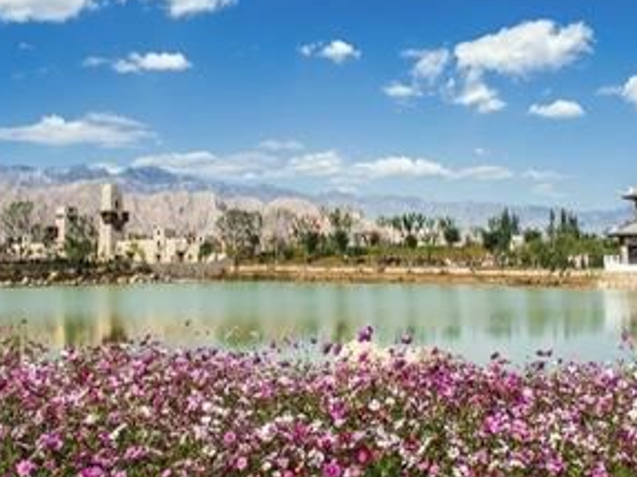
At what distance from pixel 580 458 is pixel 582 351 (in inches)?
530

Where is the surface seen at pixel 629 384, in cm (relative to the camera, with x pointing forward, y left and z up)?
(911, -291, -136)

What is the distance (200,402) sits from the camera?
713 centimetres

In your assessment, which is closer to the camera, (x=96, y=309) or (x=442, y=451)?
(x=442, y=451)

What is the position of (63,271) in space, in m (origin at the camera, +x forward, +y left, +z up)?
(78.57, 21.26, -2.75)

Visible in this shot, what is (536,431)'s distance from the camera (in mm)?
6815

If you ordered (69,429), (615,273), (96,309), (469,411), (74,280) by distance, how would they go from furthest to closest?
(74,280) → (615,273) → (96,309) → (469,411) → (69,429)

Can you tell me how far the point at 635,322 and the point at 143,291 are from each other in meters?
31.5

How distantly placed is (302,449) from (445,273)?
65.6 metres

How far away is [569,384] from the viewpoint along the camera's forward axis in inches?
371

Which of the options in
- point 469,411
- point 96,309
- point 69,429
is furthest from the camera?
point 96,309

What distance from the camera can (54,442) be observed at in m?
5.77

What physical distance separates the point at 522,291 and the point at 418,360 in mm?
41482

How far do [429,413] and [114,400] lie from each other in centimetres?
248

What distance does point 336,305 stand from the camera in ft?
125

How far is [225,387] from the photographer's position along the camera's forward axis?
8294 mm

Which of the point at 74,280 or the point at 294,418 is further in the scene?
the point at 74,280

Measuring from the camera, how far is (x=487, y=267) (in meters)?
74.5

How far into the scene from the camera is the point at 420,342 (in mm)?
22073

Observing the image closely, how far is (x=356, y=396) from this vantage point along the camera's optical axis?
315 inches

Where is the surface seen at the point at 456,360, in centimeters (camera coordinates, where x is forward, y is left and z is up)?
(1135, -161, -142)

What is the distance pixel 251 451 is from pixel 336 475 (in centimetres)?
69

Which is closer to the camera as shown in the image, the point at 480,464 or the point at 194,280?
the point at 480,464
